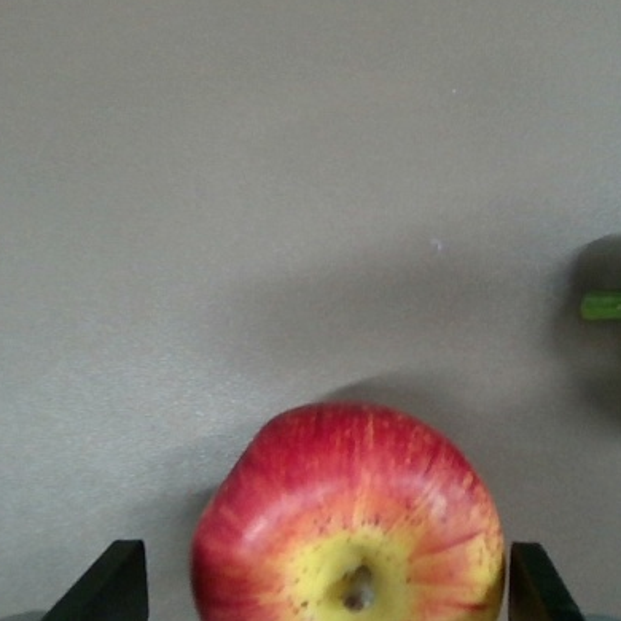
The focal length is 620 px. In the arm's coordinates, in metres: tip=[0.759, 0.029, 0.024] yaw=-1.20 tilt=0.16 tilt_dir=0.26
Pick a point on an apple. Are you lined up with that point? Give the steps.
Apple: at (347, 559)
Going straight down, the gripper lands at: (327, 576)
Gap right in the picture ≈ 0.006 m
Gap up in the picture ≈ 0.014 m
Picture right, in the arm's axes = (cos(yaw), sin(yaw)) = (cos(-1.20), sin(-1.20)) = (0.362, -0.932)
Picture up, in the arm's axes = (-sin(yaw), cos(yaw)) = (0.932, 0.362)
Move = gap right × picture right + gap up × picture up = 0.006 × (0.362, -0.932) + 0.014 × (0.932, 0.362) = (0.015, -0.001) m
Goal = tip + move = (0.759, 0.029) + (0.015, -0.001) = (0.774, 0.028) m
Distance to move = √(0.015² + (-0.001)²) = 0.015 m
Lined up (within 0.02 m)? 0.015 < 0.02, so yes
